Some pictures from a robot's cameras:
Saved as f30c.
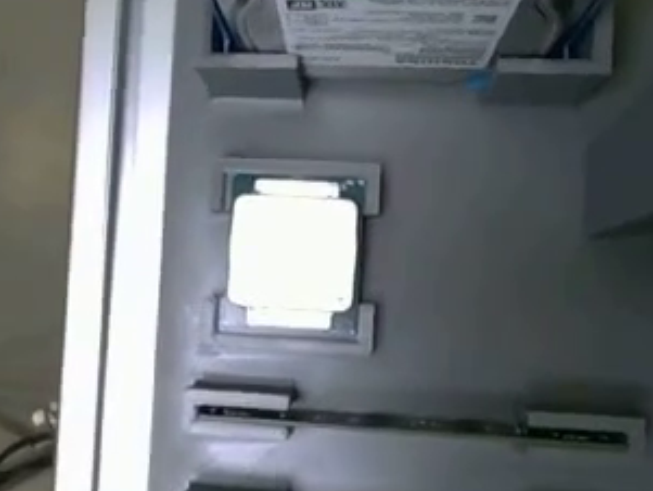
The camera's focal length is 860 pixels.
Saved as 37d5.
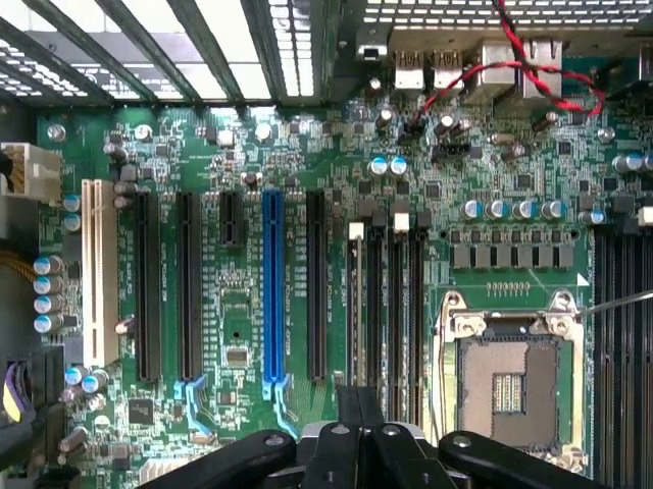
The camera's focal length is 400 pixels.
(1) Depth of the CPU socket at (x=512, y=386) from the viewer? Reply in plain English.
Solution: 7.9 in from the camera.
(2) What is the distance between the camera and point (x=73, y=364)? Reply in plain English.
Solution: Looks like 7.7 in.
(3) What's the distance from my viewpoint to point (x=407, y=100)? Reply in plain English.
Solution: It's roughly 7.8 in from the lens.
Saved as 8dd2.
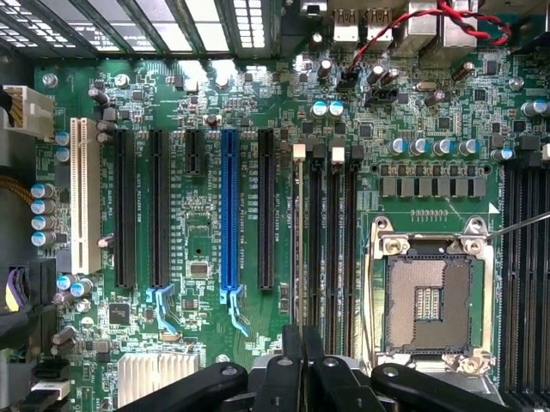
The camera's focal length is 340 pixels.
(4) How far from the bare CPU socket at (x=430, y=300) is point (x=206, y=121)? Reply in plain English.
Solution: Around 6.7 in, point to point.
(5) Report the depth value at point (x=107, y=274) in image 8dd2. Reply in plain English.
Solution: The depth is 7.9 in.
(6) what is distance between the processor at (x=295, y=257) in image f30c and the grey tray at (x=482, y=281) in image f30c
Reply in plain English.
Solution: Roughly 2.5 in.
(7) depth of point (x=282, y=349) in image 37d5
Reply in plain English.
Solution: I'd say 7.7 in.
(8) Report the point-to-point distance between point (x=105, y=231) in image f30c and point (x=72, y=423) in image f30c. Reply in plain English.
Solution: Best guess: 2.8 in.
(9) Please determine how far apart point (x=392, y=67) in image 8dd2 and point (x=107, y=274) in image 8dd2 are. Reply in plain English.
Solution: ~8.2 in
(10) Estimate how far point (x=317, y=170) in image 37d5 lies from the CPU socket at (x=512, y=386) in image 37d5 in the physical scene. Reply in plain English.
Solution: My estimate is 5.8 in.
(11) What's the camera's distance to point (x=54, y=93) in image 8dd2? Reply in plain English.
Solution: The depth is 7.8 in.
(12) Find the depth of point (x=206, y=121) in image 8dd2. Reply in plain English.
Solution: 7.8 in, roughly.
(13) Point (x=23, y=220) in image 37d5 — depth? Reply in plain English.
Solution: The camera is 7.5 in from point (x=23, y=220) in image 37d5.
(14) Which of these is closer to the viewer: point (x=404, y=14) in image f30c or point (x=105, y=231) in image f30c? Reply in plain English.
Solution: It looks like point (x=404, y=14) in image f30c is nearer.
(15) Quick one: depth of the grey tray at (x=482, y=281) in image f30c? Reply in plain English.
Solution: The grey tray at (x=482, y=281) in image f30c sits about 11.6 in away.
